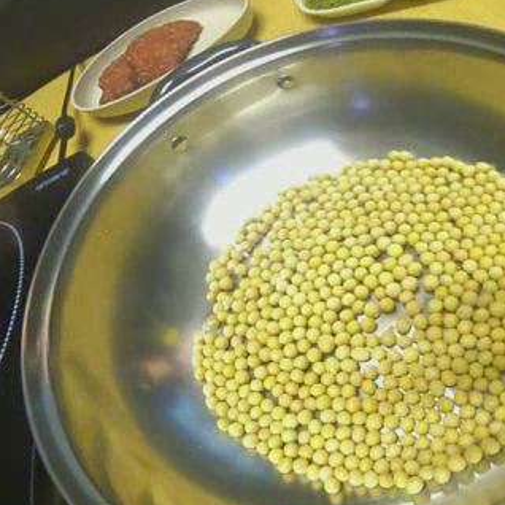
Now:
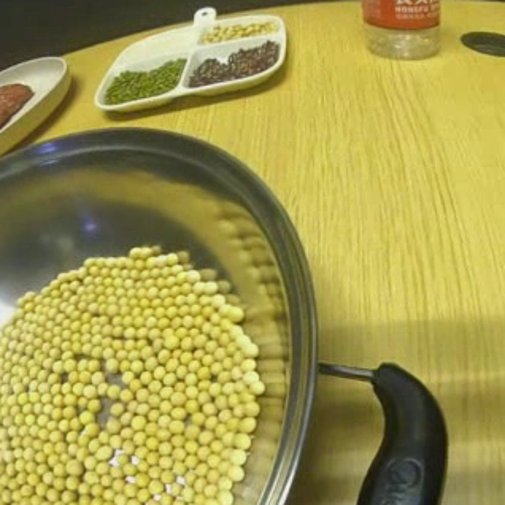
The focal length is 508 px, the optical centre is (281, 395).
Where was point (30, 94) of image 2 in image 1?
[201, 26]
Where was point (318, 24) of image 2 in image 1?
out of view
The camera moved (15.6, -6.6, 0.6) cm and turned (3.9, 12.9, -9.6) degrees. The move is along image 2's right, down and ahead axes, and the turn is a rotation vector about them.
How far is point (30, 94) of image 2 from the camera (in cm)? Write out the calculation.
In image 1: (201, 26)
Lens distortion: too large to triangulate
Estimated depth: about 38.2 cm
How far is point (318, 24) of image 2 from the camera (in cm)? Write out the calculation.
In image 1: out of view, so can't triangulate
Estimated depth: about 35.6 cm
